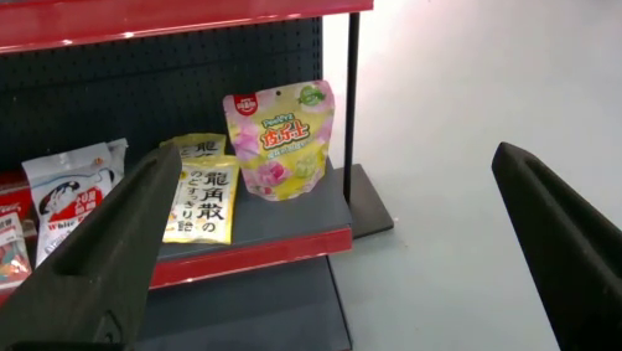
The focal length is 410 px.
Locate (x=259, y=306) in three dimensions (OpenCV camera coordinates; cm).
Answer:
(-12.5, 32.6, 101.0)

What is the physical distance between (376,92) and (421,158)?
1.350ft

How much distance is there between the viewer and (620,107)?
1822mm

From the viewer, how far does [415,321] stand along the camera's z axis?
1106mm

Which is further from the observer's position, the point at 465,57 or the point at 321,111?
the point at 465,57

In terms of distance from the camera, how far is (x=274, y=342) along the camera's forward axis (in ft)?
3.129

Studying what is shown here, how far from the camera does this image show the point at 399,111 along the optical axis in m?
1.764

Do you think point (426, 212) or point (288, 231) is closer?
point (288, 231)

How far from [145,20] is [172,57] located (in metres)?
0.379

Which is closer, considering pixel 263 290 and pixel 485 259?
pixel 263 290

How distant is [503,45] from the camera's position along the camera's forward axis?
2095 mm

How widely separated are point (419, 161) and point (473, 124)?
34.5cm

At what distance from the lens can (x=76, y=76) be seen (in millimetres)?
703

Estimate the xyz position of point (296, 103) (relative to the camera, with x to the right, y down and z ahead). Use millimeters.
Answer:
(-20, -109, 624)

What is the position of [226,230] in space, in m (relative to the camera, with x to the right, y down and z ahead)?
(-0.136, 0.089, 0.661)

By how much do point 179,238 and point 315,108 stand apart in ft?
0.978

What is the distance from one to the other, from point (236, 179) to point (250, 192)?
37 mm

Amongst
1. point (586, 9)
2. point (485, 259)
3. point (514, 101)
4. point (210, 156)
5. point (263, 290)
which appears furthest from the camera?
point (586, 9)

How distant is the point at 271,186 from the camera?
699mm

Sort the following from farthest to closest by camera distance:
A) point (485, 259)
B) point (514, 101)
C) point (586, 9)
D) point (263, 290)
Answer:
point (586, 9)
point (514, 101)
point (485, 259)
point (263, 290)

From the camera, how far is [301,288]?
1.043m

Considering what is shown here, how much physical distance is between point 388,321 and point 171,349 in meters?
0.556

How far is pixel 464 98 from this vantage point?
1.829m
